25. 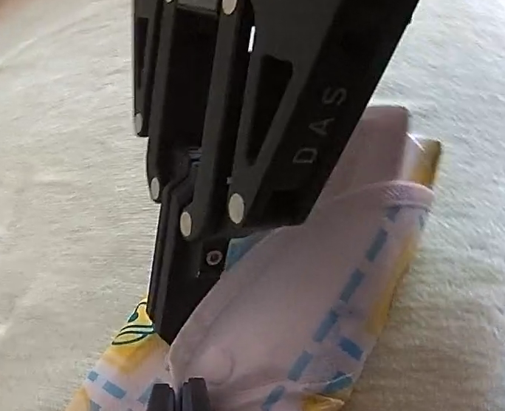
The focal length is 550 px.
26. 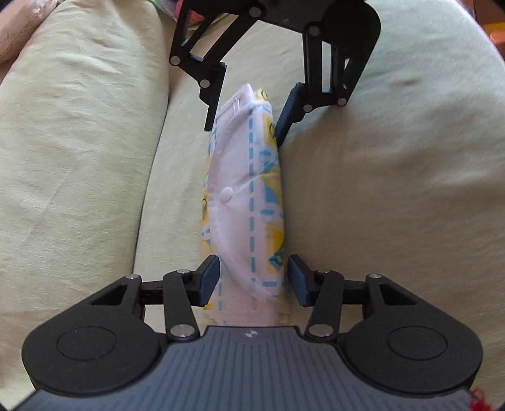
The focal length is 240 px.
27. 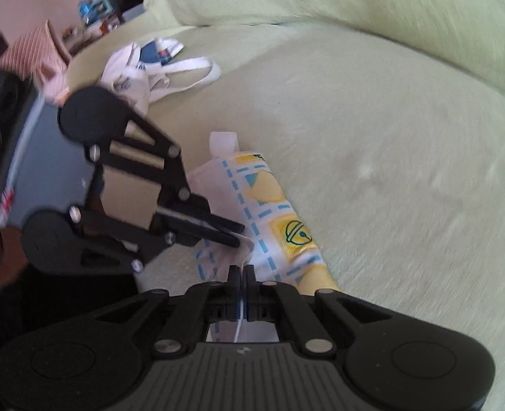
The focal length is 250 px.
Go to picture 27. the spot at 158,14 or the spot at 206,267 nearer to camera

the spot at 206,267

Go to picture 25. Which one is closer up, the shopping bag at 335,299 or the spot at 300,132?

the spot at 300,132

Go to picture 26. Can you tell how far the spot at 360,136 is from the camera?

6.0in

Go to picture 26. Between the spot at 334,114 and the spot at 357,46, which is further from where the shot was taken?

the spot at 334,114

